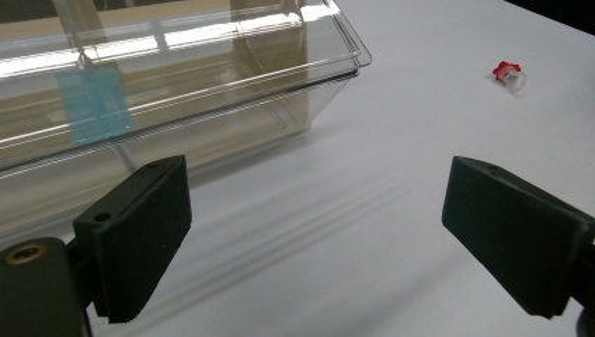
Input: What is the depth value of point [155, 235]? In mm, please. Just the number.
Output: 77
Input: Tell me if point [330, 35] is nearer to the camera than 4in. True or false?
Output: False.
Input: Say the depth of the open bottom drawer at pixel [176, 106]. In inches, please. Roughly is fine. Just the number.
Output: 5
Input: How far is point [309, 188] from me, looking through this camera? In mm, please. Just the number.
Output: 209
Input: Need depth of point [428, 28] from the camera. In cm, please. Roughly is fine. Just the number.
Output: 41
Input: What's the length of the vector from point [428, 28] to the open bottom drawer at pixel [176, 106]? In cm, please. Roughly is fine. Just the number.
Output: 39
